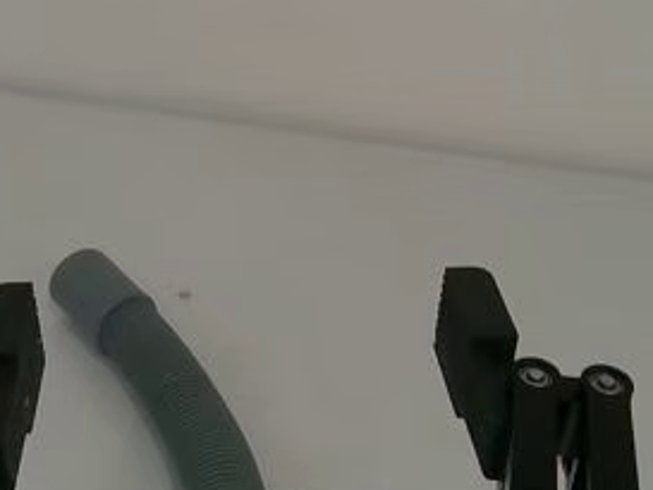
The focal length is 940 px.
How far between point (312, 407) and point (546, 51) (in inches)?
8.82

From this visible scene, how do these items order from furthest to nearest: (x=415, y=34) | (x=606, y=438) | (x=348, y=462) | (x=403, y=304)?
(x=415, y=34), (x=403, y=304), (x=348, y=462), (x=606, y=438)

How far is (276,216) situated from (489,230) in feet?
0.300

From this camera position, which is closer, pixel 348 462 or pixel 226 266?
pixel 348 462

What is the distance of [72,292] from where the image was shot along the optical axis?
0.326m

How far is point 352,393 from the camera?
328mm

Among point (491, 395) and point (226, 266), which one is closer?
point (491, 395)

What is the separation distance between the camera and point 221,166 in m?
0.451

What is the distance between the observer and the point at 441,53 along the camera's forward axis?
46.4 centimetres

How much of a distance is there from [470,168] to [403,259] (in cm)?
8.9

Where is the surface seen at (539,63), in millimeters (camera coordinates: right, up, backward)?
(100, 87, -456)

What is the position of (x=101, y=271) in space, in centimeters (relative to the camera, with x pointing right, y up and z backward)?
(-8.0, -0.9, -32.8)

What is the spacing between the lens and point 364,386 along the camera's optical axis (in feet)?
1.088

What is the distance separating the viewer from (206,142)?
472mm

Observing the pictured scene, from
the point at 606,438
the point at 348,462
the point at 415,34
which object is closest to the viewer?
the point at 606,438

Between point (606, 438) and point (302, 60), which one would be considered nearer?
point (606, 438)

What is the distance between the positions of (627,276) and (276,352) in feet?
0.487

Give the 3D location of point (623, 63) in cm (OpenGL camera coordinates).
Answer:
(13.5, 8.4, -44.9)

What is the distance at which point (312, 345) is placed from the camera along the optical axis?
34.6 cm

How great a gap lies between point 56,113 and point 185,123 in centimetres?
7.2

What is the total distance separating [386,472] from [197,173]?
19.5cm

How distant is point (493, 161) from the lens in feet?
1.546

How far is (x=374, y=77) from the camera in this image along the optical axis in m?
0.478
